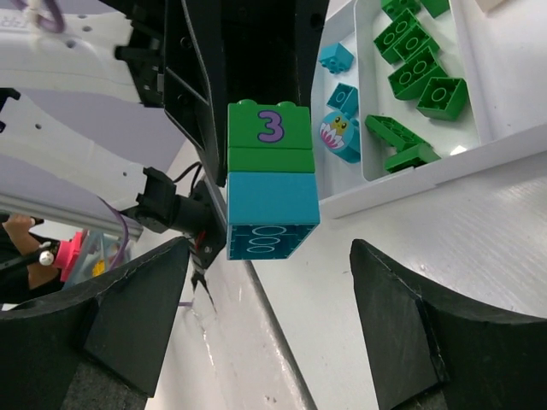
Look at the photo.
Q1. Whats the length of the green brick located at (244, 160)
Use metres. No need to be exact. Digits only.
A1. 0.03

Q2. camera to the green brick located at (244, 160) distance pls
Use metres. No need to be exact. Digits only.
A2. 0.12

